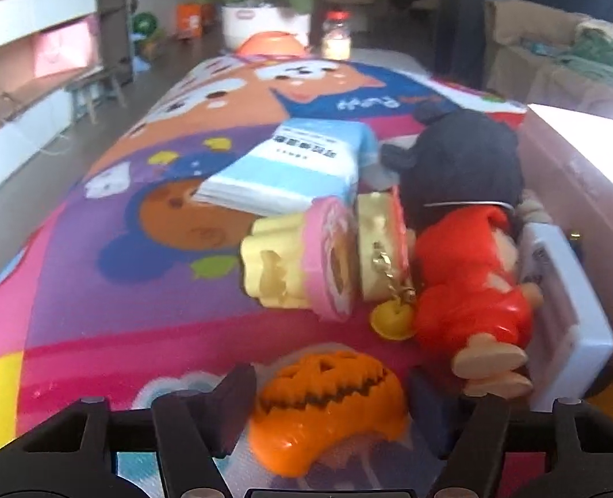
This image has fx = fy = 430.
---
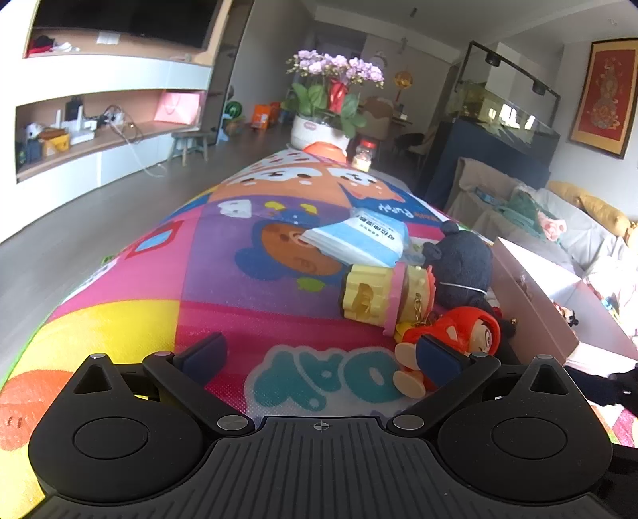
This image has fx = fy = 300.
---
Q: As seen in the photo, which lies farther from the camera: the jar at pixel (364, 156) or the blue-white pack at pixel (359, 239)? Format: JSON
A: {"result": "jar"}
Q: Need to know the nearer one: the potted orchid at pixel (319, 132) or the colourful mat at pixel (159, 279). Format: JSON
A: {"result": "colourful mat"}
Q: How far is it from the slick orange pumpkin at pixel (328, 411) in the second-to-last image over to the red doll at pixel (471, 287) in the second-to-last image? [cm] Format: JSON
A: {"result_cm": 7.1}
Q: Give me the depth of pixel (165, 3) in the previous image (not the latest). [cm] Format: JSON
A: {"result_cm": 324.1}
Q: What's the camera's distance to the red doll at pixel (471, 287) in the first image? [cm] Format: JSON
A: {"result_cm": 15.2}
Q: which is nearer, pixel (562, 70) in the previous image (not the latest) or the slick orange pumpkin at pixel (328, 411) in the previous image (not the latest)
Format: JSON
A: {"result": "slick orange pumpkin at pixel (328, 411) in the previous image (not the latest)"}
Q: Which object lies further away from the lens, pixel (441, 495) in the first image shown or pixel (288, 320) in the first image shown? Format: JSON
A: {"result": "pixel (288, 320) in the first image shown"}
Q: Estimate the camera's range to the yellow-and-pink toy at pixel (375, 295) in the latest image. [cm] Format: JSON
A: {"result_cm": 20.1}
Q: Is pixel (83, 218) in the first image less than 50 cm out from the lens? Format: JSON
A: {"result": true}
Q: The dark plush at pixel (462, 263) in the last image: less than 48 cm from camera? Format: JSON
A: {"result": true}
